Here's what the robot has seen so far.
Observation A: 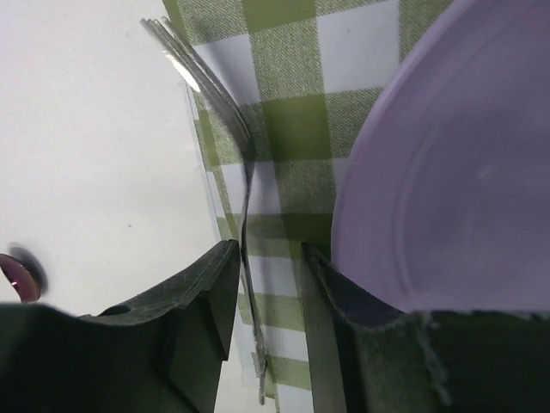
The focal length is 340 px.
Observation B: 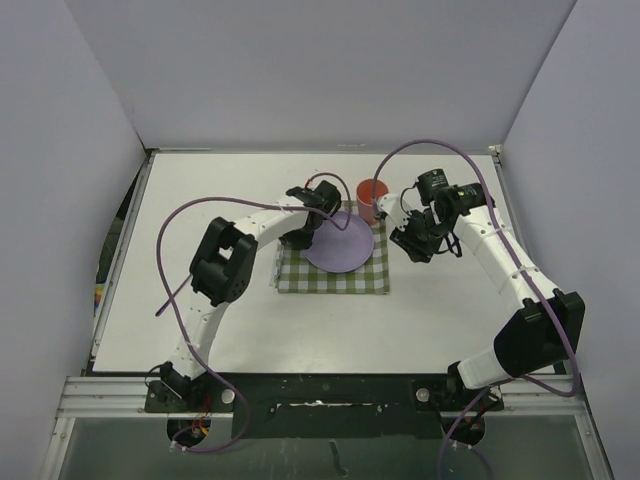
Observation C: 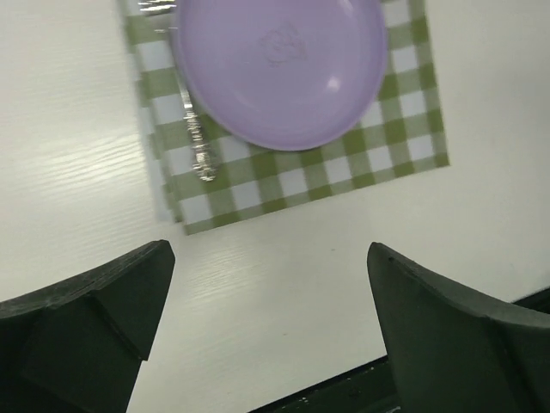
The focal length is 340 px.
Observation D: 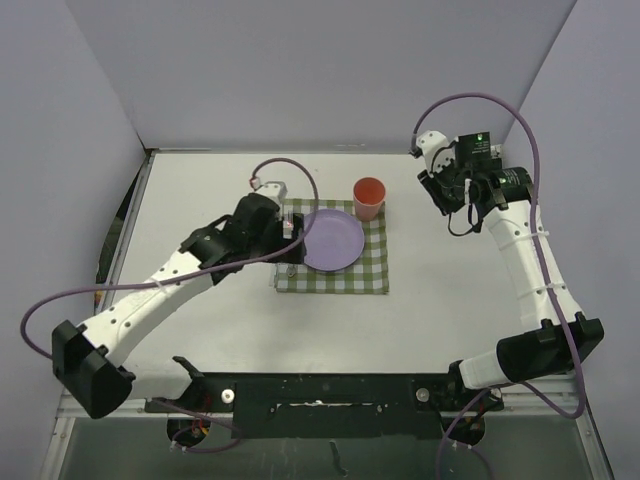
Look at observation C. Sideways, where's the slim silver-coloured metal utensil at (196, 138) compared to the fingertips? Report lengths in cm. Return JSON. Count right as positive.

{"right_cm": -7.5}

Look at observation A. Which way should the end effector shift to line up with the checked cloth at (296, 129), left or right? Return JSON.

{"answer": "right"}

